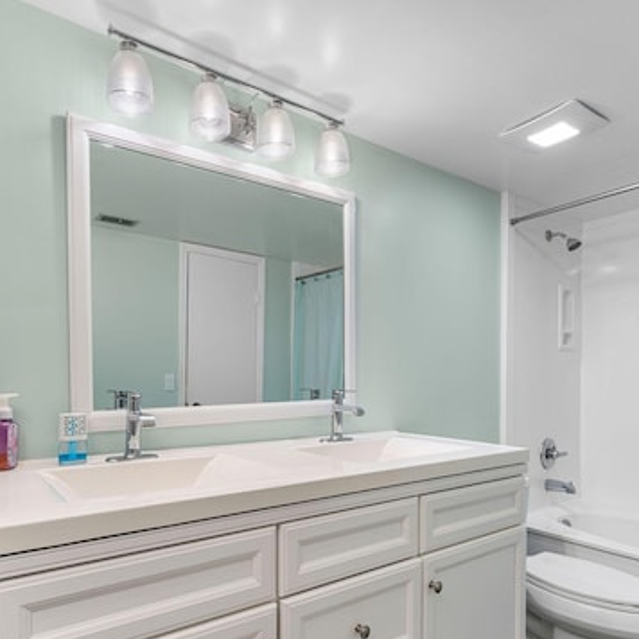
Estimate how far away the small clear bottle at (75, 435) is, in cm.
123.1
